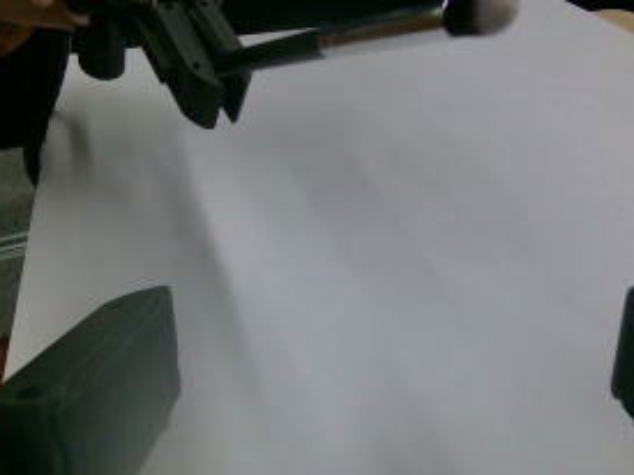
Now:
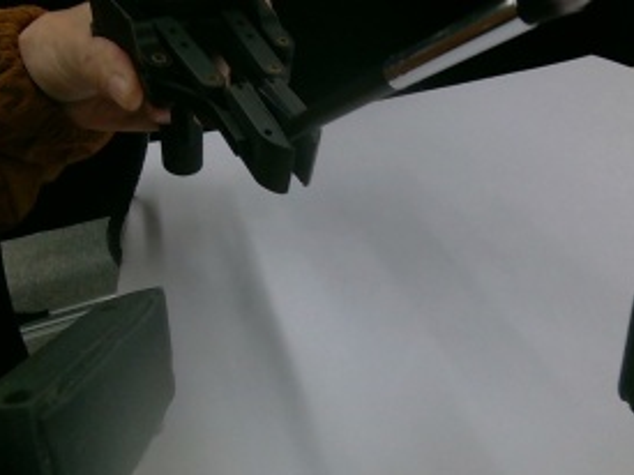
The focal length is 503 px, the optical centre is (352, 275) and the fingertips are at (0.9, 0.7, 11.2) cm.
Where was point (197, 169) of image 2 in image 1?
[118, 75]
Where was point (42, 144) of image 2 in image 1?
out of view
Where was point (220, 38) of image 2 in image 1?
out of view
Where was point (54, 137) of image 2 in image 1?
out of view
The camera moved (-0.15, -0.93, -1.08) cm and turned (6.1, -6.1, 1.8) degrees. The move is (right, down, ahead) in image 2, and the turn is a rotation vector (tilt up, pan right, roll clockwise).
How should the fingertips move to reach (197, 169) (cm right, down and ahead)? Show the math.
Same point in image 1: (118, 75)
Lens distortion: small, but the parallax is too slight for a reliable depth
Estimated depth: about 29.3 cm
Right of the camera = (x - centre x) * depth / focal length = (197 - 352) * 29.3 / 503 = -9.0 cm
Down from the camera = (y - centre y) * depth / focal length = (169 - 275) * 29.3 / 503 = -6.2 cm
From the fingertips = (right, down, depth) - fingertips = (-9.0, -6.2, 29.3) - (0.9, 0.7, 11.2) = (-9.9, -6.9, 18.1) cm
Between the fingers? no
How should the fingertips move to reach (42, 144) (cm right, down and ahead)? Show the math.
Same point in image 1: out of view, so can't triangulate
Estimated depth: about 27.4 cm
Right of the camera = (x - centre x) * depth / focal length = (42 - 352) * 27.4 / 503 = -16.9 cm
Down from the camera = (y - centre y) * depth / focal length = (144 - 275) * 27.4 / 503 = -7.1 cm
From the fingertips = (right, down, depth) - fingertips = (-16.9, -7.1, 27.4) - (0.9, 0.7, 11.2) = (-17.8, -7.8, 16.2) cm
Between the fingers? no
